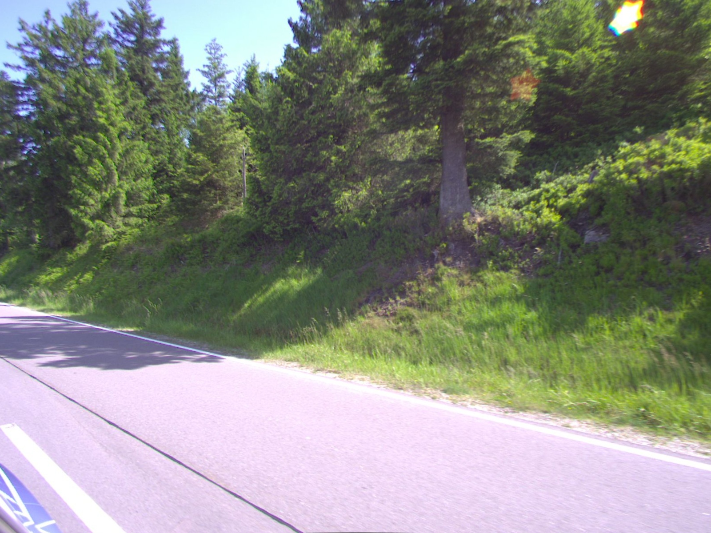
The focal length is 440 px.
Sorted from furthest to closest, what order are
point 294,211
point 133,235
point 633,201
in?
1. point 133,235
2. point 294,211
3. point 633,201

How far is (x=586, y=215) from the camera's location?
942 centimetres

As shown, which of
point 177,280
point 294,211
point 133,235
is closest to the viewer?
point 294,211

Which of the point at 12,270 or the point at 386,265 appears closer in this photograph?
the point at 386,265

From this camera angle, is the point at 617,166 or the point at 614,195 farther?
the point at 617,166

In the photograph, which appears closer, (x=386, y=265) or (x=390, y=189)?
(x=386, y=265)

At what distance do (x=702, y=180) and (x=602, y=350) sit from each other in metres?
3.52

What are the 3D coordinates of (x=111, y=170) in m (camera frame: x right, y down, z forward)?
(-14.33, -5.50, 26.22)

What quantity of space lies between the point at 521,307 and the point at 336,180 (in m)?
8.34

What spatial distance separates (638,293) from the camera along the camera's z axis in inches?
286

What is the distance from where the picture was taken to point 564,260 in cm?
875

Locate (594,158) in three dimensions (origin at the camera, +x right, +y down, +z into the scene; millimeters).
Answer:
(6281, -2752, 11569)

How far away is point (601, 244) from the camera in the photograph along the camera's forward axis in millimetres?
8311

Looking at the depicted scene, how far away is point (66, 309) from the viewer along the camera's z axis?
20.3 meters

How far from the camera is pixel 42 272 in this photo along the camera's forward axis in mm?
35548

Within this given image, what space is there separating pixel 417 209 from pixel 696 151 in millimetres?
6833

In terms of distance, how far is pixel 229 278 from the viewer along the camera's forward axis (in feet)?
51.0

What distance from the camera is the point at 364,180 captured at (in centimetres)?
1401

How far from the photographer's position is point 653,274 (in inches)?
293

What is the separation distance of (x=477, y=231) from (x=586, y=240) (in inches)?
97.5

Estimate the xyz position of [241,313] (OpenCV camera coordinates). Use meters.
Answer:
(-3.39, 1.35, 13.20)

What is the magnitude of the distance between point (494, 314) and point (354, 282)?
4101mm

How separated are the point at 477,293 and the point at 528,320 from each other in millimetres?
1436
